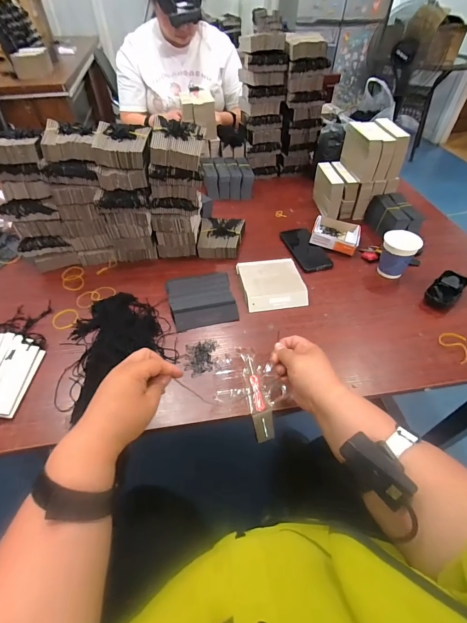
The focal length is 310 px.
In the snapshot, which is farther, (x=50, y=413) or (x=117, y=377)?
(x=50, y=413)

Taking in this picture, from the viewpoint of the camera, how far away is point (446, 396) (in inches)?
38.64

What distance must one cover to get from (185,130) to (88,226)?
0.294 metres

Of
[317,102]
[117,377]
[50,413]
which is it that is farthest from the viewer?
[317,102]

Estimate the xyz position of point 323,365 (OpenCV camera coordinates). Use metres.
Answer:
(0.120, 0.072, 0.412)

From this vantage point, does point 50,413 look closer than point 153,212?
Yes

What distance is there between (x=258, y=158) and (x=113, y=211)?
21.47 inches

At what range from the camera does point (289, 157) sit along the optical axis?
3.289 feet

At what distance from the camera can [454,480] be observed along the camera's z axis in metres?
0.327

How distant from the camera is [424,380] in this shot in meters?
0.543

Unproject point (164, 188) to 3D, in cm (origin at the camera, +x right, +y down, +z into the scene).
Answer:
(-14.4, -25.4, 64.2)

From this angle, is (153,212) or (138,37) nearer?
(153,212)

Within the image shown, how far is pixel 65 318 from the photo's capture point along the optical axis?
0.627 m

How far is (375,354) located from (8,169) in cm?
79.5

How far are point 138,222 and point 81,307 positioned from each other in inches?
8.55

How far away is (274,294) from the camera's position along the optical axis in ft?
2.098

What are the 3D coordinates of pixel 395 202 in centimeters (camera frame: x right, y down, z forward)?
(41.9, -28.0, 79.8)

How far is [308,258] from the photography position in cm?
75.3

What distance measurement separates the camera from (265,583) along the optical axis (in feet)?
0.782

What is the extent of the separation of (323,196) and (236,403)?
638 millimetres

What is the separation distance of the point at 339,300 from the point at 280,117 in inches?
24.10

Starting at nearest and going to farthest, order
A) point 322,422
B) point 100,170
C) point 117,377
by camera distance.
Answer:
point 117,377 → point 322,422 → point 100,170

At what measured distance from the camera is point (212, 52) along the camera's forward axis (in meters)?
1.158
